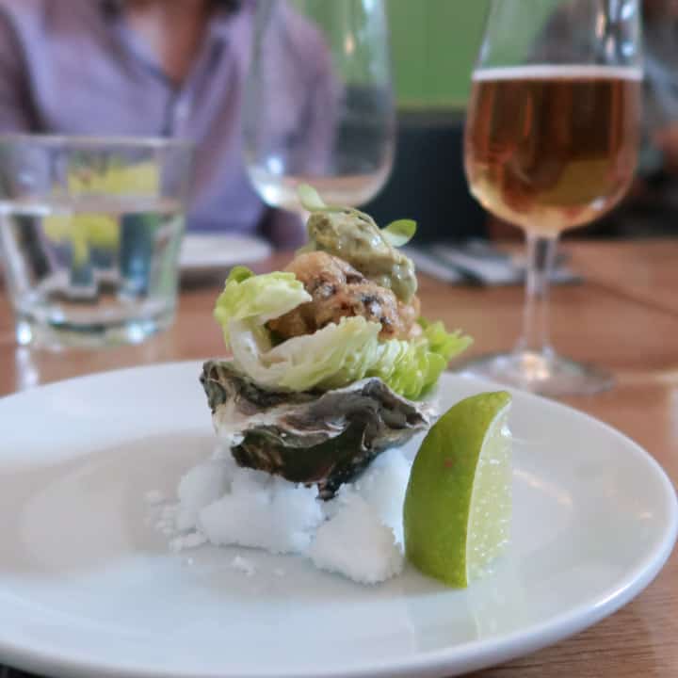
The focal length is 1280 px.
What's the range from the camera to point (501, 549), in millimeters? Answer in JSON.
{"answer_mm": 357}
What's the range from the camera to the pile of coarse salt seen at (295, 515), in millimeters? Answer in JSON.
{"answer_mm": 365}
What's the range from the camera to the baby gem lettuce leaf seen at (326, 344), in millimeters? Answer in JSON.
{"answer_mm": 376}
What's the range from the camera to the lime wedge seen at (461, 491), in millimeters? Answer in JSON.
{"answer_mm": 353}
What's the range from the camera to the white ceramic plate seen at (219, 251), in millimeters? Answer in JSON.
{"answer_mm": 778}
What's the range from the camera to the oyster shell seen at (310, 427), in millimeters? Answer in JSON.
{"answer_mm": 376}
